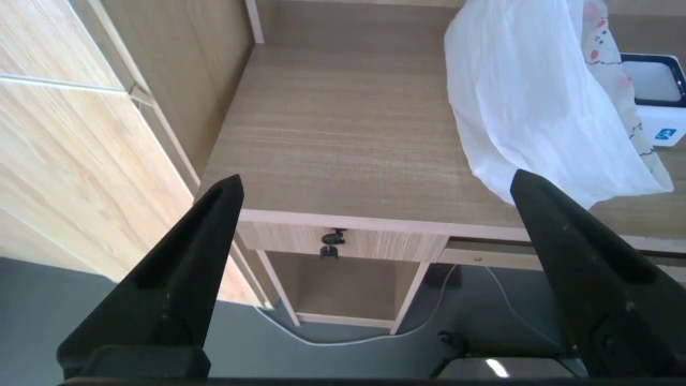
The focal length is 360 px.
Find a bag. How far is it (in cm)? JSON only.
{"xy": [541, 87], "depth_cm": 34.6}
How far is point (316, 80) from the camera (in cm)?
53.6
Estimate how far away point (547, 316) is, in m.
1.021
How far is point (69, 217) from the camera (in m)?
0.651
